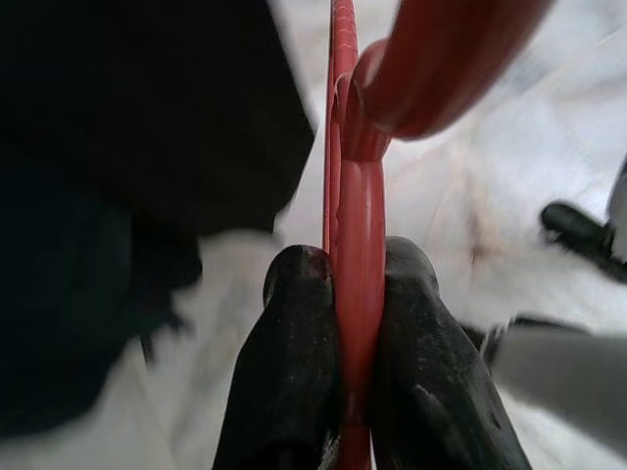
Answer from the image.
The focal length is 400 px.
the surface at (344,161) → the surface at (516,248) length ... 75.2 centimetres
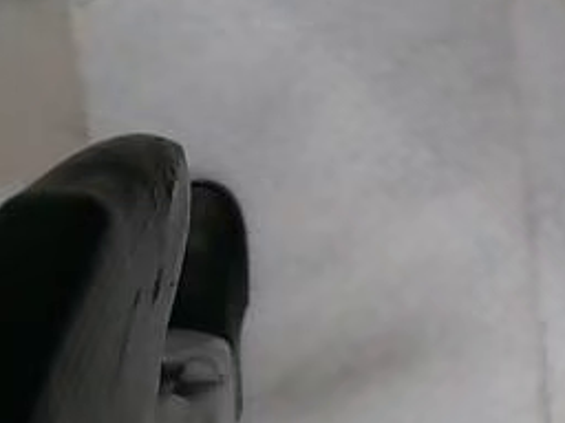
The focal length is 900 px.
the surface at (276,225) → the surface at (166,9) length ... 17.5 centimetres
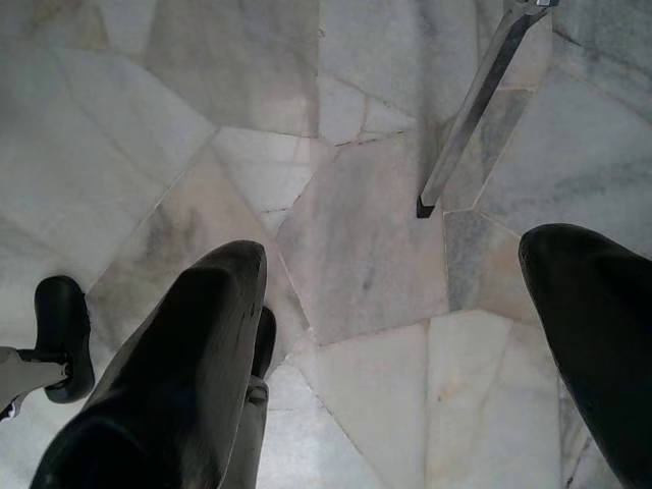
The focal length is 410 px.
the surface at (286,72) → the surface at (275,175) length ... 16.4 centimetres
